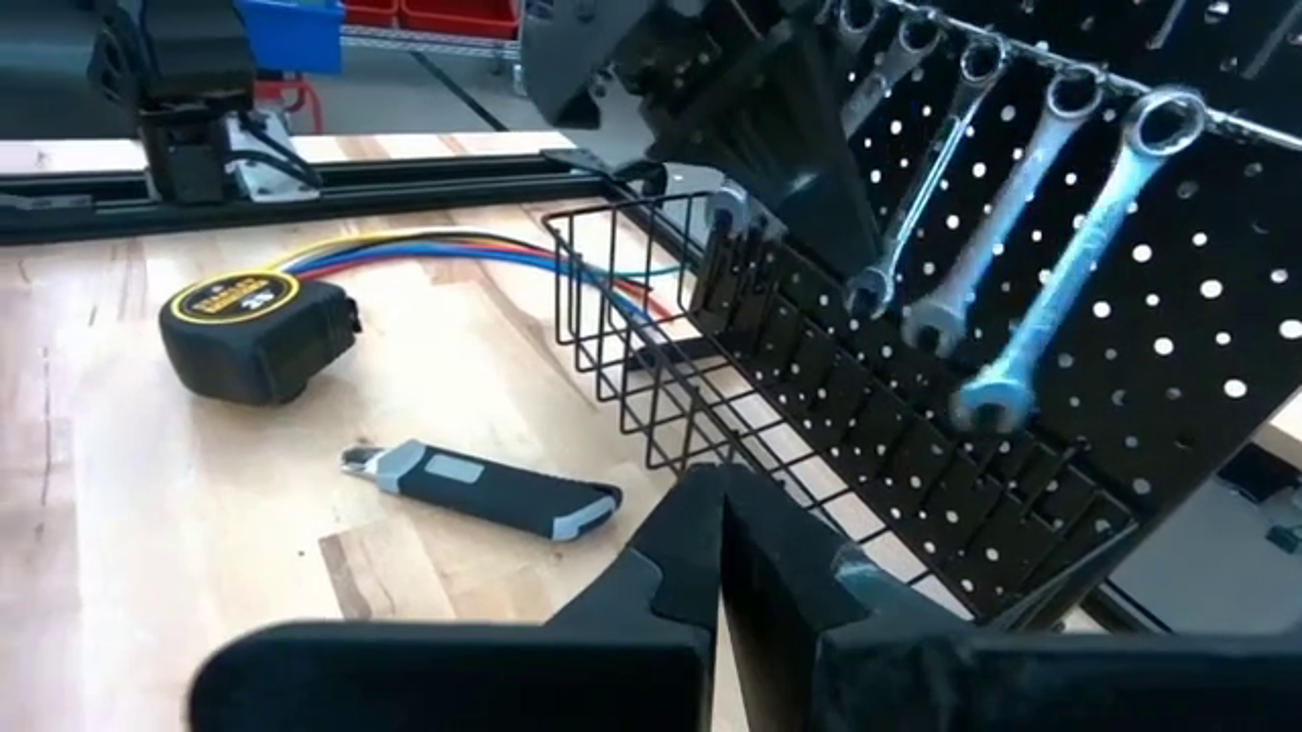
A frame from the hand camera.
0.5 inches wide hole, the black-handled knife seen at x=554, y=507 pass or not No
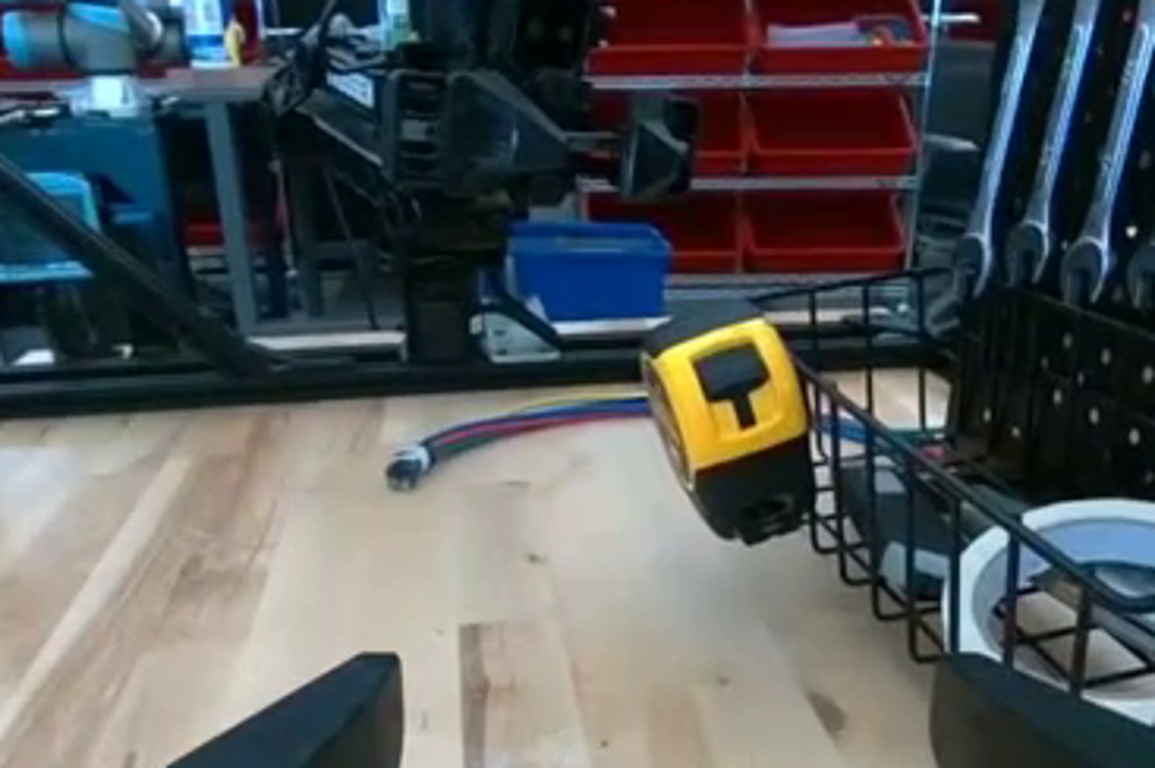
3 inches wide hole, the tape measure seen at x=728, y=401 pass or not Yes
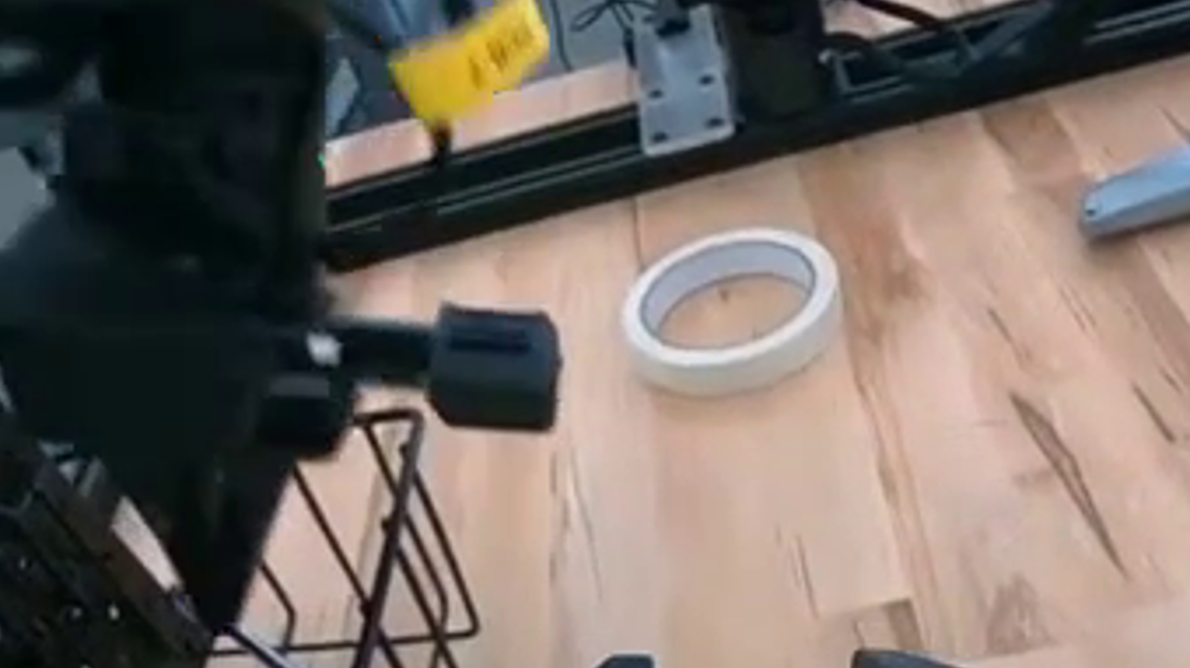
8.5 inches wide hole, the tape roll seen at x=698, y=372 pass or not Yes
